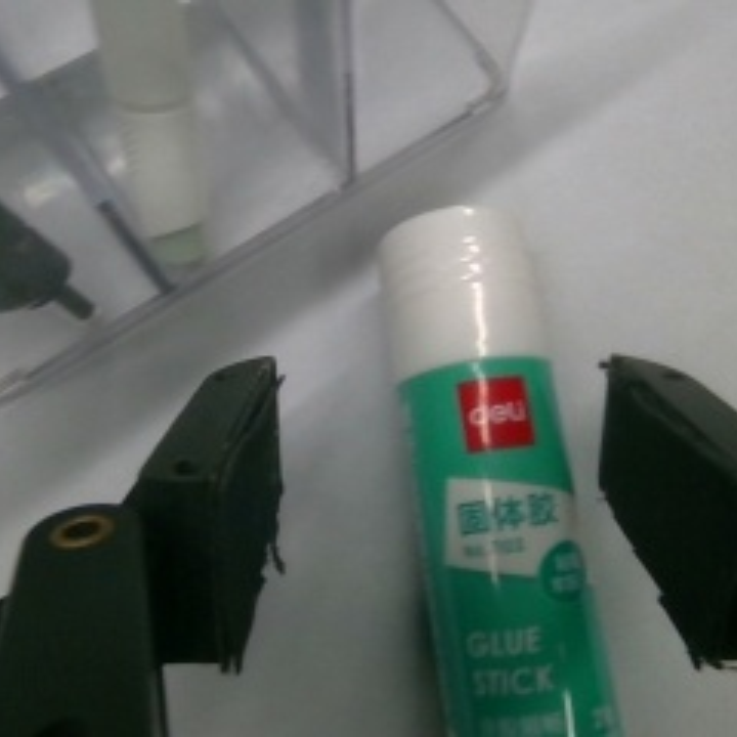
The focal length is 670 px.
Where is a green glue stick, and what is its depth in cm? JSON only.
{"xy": [511, 609], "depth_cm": 9.0}
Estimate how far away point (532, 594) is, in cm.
9.0
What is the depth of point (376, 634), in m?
0.112
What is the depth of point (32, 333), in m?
0.125
